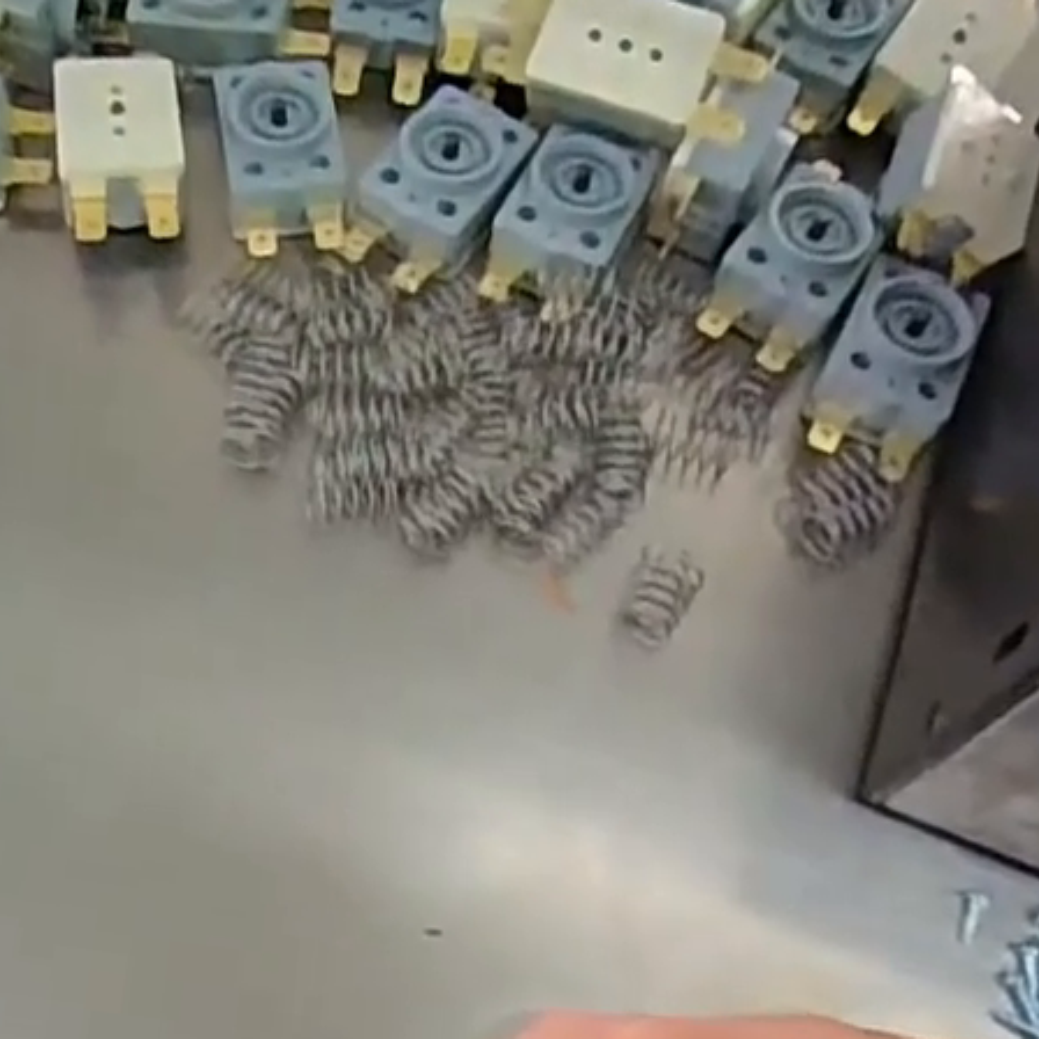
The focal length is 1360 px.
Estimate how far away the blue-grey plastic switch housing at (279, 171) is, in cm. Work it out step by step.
Edges: (249, 63), (274, 254)
Actual size ~ 4.3 cm
Size in pixels = sqrt((274 - 249)**2 + (254 - 63)**2) = 193 px
Depth = focal length * actual size / size in pixels = 1360 * 4.3 / 193 = 30.3 cm
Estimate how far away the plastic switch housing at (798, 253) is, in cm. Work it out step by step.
Edges: (837, 170), (707, 336)
Actual size ~ 4.6 cm
Size in pixels = sqrt((837 - 707)**2 + (336 - 170)**2) = 211 px
Depth = focal length * actual size / size in pixels = 1360 * 4.6 / 211 = 29.6 cm
